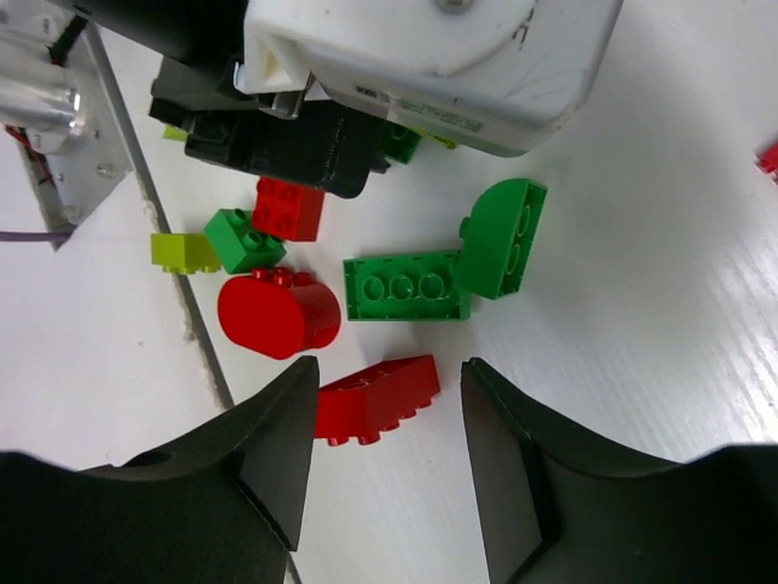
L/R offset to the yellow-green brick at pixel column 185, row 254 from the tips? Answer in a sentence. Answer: The left/right gap between the gripper fingers and the yellow-green brick at pixel column 185, row 254 measures 12.1 cm to the left.
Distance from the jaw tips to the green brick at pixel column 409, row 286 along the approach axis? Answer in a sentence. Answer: The remaining forward travel before the fingers are even with the green brick at pixel column 409, row 286 is 7.4 cm.
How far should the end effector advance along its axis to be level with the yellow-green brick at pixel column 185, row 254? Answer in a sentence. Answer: The gripper's remaining advance to be level with the yellow-green brick at pixel column 185, row 254 is 12.2 cm.
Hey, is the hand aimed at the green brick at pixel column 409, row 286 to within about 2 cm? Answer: No.
